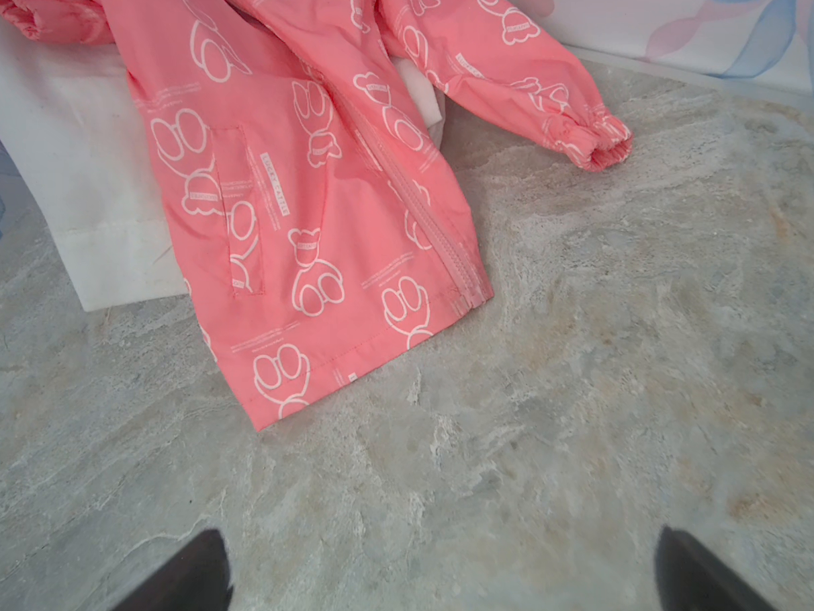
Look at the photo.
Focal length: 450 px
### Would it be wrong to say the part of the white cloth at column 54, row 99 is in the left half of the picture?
no

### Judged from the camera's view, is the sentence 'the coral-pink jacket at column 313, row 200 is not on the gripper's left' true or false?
false

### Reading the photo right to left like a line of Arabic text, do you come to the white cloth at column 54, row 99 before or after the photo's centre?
after

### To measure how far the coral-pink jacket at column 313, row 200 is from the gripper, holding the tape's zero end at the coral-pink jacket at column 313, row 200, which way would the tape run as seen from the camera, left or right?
right

